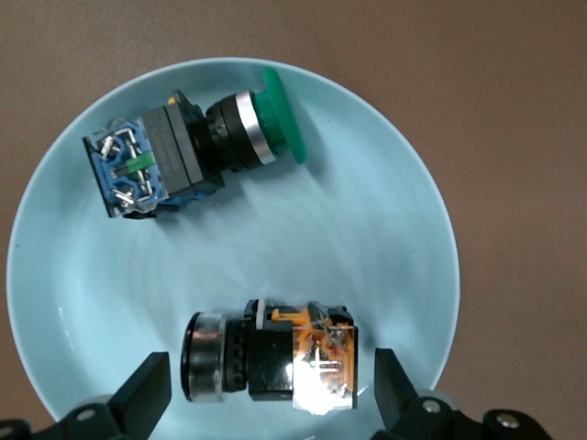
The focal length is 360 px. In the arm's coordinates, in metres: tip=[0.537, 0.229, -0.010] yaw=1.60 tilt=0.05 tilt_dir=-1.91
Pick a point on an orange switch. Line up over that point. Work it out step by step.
Orange switch: at (271, 359)
Spot straight below the gripper: (274, 358)
Error right in the picture ~ 0.002 m
Error up in the picture ~ 0.013 m
Picture right, in the arm's axes = (cos(yaw), sin(yaw)) = (cos(1.60), sin(1.60)) = (-0.029, 1.000)
Picture up, in the arm's axes = (-sin(yaw), cos(yaw)) = (-1.000, -0.029)
Move = error right * picture right + error up * picture up = 0.002 * (-0.029, 1.000) + 0.013 * (-1.000, -0.029) = (-0.013, 0.002) m
Target = tip + move = (0.537, 0.229) + (-0.013, 0.002) = (0.524, 0.231) m
Distance to move = sqrt((-0.013)**2 + 0.002**2) = 0.013 m
Already lined up (within 0.02 m)? 0.013 < 0.02, so yes
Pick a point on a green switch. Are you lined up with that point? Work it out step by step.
Green switch: at (188, 152)
Spot straight below the gripper: (274, 358)
Error right in the picture ~ -0.026 m
Error up in the picture ~ 0.092 m
Picture right, in the arm's axes = (cos(yaw), sin(yaw)) = (cos(1.60), sin(1.60)) = (-0.029, 1.000)
Picture up, in the arm's axes = (-sin(yaw), cos(yaw)) = (-1.000, -0.029)
Move = error right * picture right + error up * picture up = -0.026 * (-0.029, 1.000) + 0.092 * (-1.000, -0.029) = (-0.091, -0.029) m
Target = tip + move = (0.537, 0.229) + (-0.091, -0.029) = (0.446, 0.200) m
Distance to move = sqrt((-0.091)**2 + (-0.029)**2) = 0.096 m
Lined up (within 0.02 m)? 0.096 >= 0.02, so no
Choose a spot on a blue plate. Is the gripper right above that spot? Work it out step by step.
Blue plate: at (404, 166)
Spot straight below the gripper: (274, 358)
Error right in the picture ~ 0.057 m
Error up in the picture ~ 0.085 m
Picture right, in the arm's axes = (cos(yaw), sin(yaw)) = (cos(1.60), sin(1.60)) = (-0.029, 1.000)
Picture up, in the arm's axes = (-sin(yaw), cos(yaw)) = (-1.000, -0.029)
Move = error right * picture right + error up * picture up = 0.057 * (-0.029, 1.000) + 0.085 * (-1.000, -0.029) = (-0.087, 0.055) m
Target = tip + move = (0.537, 0.229) + (-0.087, 0.055) = (0.450, 0.284) m
Distance to move = sqrt((-0.087)**2 + 0.055**2) = 0.103 m
Lined up (within 0.02 m)? 0.103 >= 0.02, so no
